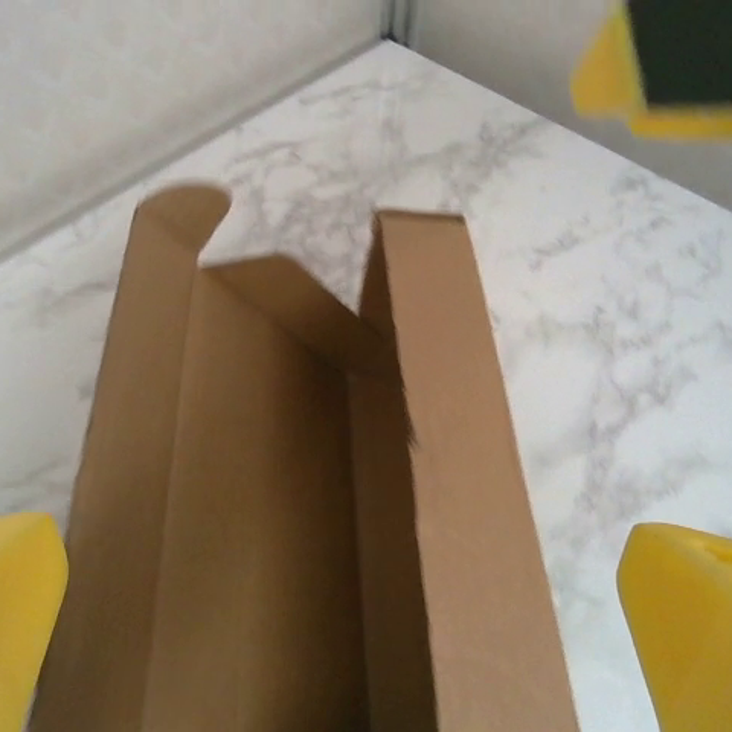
Q: I need to line up with the cardboard near [302, 545]. How far sideways?
[A] 24 millimeters right
[B] 24 millimeters left
A: [B]
Q: Along the approach direction, how far must the gripper still advance to reach the cardboard near [302, 545]?
[A] 85 millimeters
[B] 185 millimeters
A: [B]
